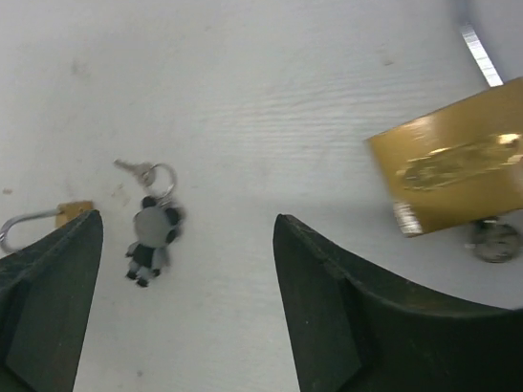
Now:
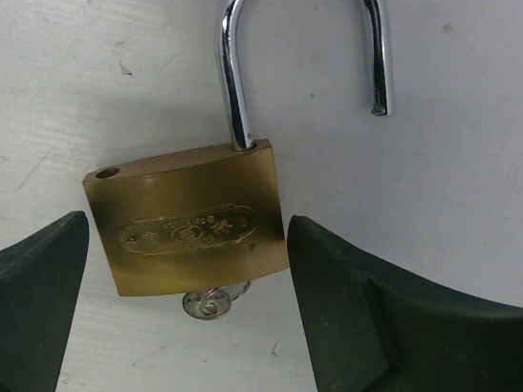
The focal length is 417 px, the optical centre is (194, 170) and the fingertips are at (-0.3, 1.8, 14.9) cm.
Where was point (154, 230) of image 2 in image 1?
[429, 165]
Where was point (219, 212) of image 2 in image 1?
[487, 138]
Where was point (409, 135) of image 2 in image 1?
out of view
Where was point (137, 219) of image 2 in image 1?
[411, 158]
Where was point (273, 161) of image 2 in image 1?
out of view
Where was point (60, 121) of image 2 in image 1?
[342, 111]
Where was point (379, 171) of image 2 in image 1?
out of view
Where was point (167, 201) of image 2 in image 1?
[435, 137]
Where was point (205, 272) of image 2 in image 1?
[485, 199]
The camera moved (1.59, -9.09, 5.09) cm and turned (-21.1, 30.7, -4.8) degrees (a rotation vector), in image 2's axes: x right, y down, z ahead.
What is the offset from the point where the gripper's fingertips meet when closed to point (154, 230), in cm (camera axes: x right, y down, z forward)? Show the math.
Match in image 1: (429, 165)
Lens distortion: small
With the camera's turn undone = (429, 165) rotated by (21.1, -30.7, 4.8) degrees = (195, 22)
Parallax in y = 22 − 230 = -208 px
Pixels from centre = 22 − 170 = -148 px
Depth = (focal length × move down − pixels from centre × move ahead) / parallax = (417 × (-9.09) − (-148) × 5.09) / (-208) = (-3790.53 − (-753.32)) / (-208) = -3037.21 / (-208) = 14.6 cm
Right of the camera = (x − centre x) × depth / focal length = (154 − 194) × 14.6 / 417 = -1.4 cm
Down from the camera = (y − centre y) × depth / focal length = (230 − 170) × 14.6 / 417 = 2.1 cm
From the fingertips = (right, down, depth) − fingertips = (-1.4, 2.1, 14.6) − (-0.3, 1.8, 14.9) = (-1.1, 0.3, -0.3) cm
Between the fingers? yes
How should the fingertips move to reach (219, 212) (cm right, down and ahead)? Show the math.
Match in image 1: (487, 138)
Lens distortion: small
With the camera's turn undone = (487, 138) rotated by (21.1, -30.7, 4.8) degrees = (243, 5)
Parallax in y = 5 − 212 = -207 px
Pixels from centre = 5 − 170 = -165 px
Depth = (focal length × move down − pixels from centre × move ahead) / parallax = (417 × (-9.09) − (-165) × 5.09) / (-207) = (-3790.53 − (-839.85)) / (-207) = -2950.68 / (-207) = 14.3 cm
Right of the camera = (x − centre x) × depth / focal length = (219 − 194) × 14.3 / 417 = 0.9 cm
Down from the camera = (y − centre y) × depth / focal length = (212 − 170) × 14.3 / 417 = 1.4 cm
From the fingertips = (right, down, depth) − fingertips = (0.9, 1.4, 14.3) − (-0.3, 1.8, 14.9) = (1.2, -0.4, -0.6) cm
Between the fingers? yes
